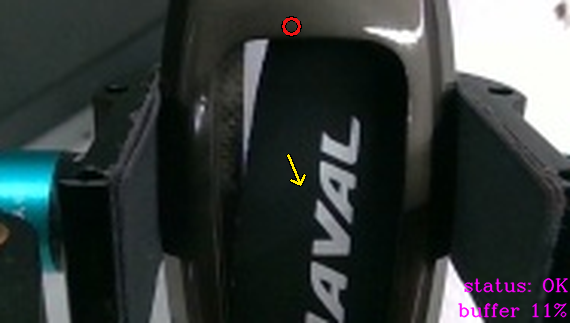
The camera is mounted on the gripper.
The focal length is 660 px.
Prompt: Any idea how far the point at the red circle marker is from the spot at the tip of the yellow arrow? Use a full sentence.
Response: In the real scene, the point at the red circle marker and the spot at the tip of the yellow arrow are separated by 20 mm, point to point.

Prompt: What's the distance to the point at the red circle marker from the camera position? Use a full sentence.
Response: Measured from the camera, the point at the red circle marker is 76 mm away.

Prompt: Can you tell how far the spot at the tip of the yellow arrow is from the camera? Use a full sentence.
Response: The z-distance from the camera to the spot at the tip of the yellow arrow is 83 mm.

